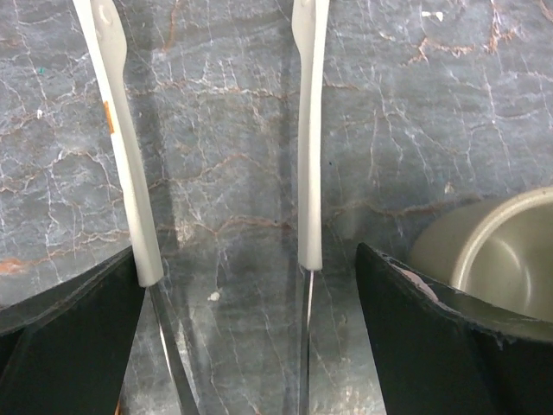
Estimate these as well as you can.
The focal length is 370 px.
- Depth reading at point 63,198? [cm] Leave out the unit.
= 15.0
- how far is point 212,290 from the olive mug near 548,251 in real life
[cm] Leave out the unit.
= 12.5
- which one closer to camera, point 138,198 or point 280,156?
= point 138,198
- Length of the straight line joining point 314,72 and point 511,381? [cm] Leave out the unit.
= 12.5
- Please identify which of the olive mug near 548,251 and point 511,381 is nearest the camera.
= point 511,381
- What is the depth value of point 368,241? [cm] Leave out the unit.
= 15.6
